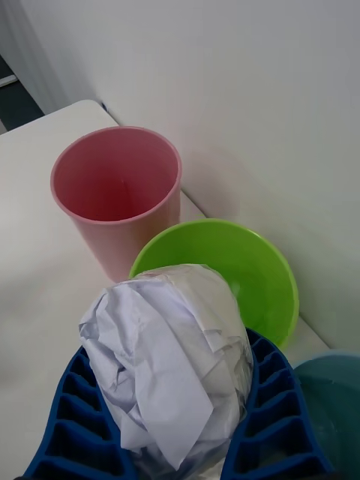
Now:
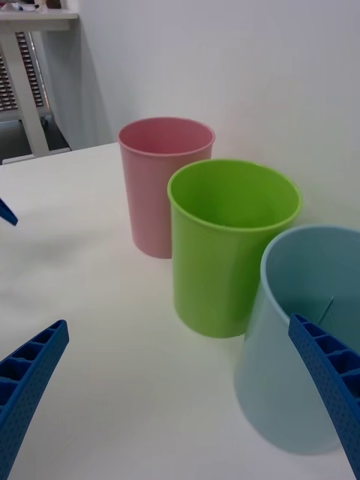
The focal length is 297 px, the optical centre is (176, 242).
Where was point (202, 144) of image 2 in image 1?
[164, 162]
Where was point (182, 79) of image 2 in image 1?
[127, 32]
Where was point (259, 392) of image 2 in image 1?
out of view
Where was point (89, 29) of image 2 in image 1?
out of view
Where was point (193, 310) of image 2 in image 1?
hidden
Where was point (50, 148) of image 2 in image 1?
out of view
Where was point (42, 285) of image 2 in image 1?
[10, 344]
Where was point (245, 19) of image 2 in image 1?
out of view
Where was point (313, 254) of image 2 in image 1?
[310, 366]
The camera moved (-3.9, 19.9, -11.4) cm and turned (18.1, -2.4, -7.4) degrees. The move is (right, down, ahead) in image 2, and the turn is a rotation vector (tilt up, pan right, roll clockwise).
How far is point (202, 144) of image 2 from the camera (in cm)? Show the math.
Match in image 1: (164, 162)
Lens distortion: small
Without the rotation = (164, 162) rotated by (-18.1, 2.4, 7.4) degrees = (181, 257)
Disparity in y = 257 - 144 = 113 px
Pixels from centre = 257 - 242 = 15 px
Depth = (focal length × move down - pixels from centre × move ahead) / disparity = (297 × 19.9 - 15 × (-11.4)) / 113 = (5910.3 - (-171)) / 113 = 6081.3 / 113 = 53.8 cm
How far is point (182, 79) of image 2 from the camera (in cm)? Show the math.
Match in image 1: (127, 32)
Lens distortion: too large to triangulate
Depth ≈ 70.1 cm
